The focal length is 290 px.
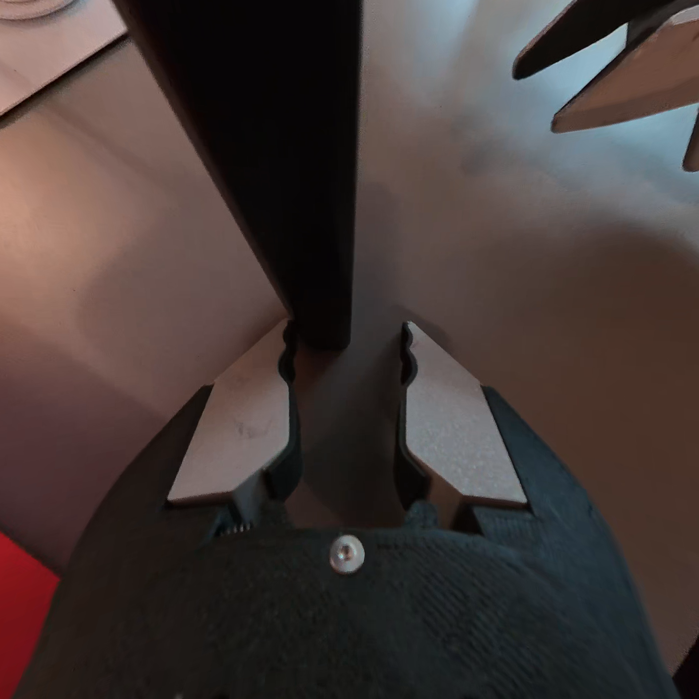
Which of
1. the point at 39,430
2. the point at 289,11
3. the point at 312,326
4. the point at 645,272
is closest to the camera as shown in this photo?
the point at 289,11

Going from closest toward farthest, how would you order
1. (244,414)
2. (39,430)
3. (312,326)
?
(244,414), (312,326), (39,430)

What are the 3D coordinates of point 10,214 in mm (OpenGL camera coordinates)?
(-196, 78, -169)

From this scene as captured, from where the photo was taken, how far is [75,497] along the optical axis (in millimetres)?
135

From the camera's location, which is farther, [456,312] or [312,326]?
[456,312]

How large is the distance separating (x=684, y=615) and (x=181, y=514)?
0.204 meters

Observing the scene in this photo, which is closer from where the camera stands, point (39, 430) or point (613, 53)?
point (39, 430)

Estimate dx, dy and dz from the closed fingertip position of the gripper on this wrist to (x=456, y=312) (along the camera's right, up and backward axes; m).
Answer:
(0.058, 0.005, -0.005)

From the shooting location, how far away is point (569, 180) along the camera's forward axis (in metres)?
0.177

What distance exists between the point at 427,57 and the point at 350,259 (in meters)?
0.222

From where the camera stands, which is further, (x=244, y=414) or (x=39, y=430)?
(x=39, y=430)

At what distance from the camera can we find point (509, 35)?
0.670ft

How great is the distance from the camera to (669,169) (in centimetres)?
17.8

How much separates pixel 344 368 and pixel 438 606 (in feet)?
0.364

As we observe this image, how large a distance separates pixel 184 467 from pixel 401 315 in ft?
0.393

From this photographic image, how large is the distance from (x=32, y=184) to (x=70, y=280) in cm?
7.1

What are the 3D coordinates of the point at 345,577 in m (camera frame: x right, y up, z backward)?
(-0.001, -0.037, -0.047)

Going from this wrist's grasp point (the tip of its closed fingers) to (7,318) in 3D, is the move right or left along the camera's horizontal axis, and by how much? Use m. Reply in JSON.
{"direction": "left", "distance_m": 0.180}

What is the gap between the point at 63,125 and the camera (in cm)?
18.4

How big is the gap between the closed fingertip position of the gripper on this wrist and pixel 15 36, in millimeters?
300

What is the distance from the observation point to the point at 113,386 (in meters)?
0.147

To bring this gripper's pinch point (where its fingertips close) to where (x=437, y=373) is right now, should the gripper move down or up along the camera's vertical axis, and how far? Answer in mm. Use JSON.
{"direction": "down", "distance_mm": 23}

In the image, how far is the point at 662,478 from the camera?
0.452 ft

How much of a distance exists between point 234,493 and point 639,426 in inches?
7.29

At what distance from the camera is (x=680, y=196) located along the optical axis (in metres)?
0.174

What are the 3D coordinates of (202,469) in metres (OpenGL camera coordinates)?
(-0.034, -0.028, -0.067)

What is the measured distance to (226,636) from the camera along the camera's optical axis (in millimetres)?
41
